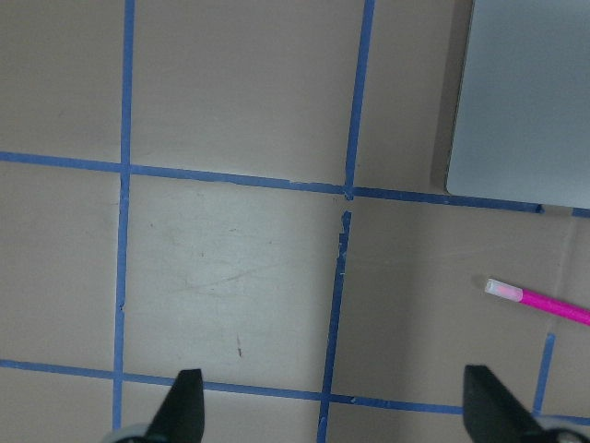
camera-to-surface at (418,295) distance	18.5 inches
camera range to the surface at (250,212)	18.1 inches
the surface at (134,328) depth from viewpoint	19.1 inches
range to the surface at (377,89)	17.2 inches
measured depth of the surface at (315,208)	18.0 inches
